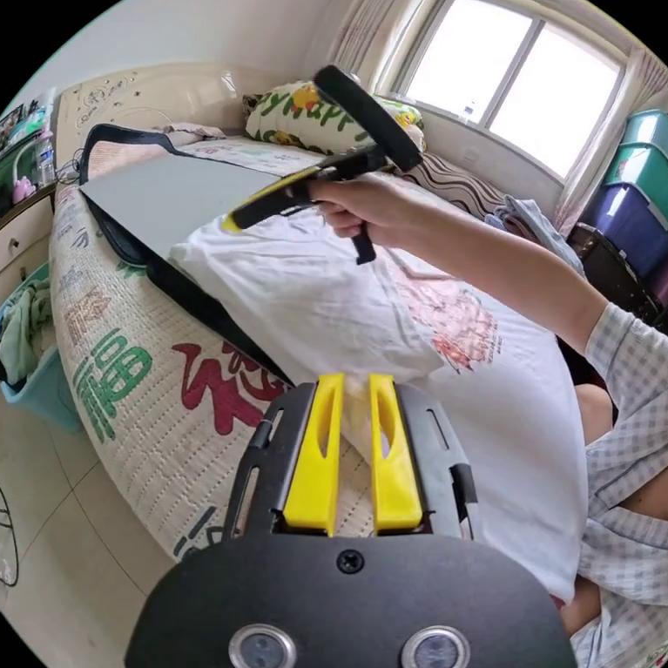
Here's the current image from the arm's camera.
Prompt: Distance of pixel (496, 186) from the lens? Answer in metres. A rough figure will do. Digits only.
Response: 1.41

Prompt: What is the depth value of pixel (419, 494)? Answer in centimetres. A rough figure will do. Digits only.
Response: 6

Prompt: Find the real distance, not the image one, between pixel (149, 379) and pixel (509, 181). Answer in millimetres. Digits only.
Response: 2211

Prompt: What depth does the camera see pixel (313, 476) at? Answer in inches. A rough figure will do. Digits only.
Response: 3

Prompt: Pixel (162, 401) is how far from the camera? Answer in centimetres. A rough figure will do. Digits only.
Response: 19

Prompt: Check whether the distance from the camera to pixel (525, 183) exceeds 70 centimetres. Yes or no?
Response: Yes

